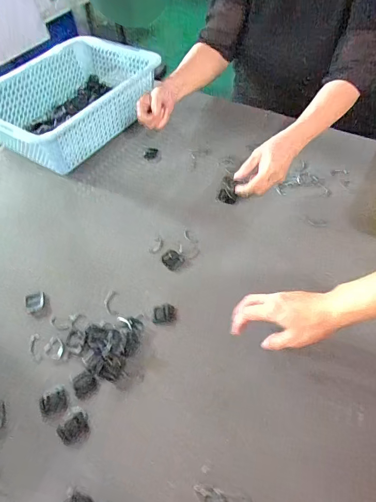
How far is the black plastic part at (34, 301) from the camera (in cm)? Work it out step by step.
Opposite edges: (35, 293), (35, 312)
Physical size: about 3.2 cm
Apparent size = 312 - 293 = 19 px
Focal length: about 360 px
Distance from the camera = focal length * physical size / apparent size = 360 * 3.2 / 19 = 60.6 cm
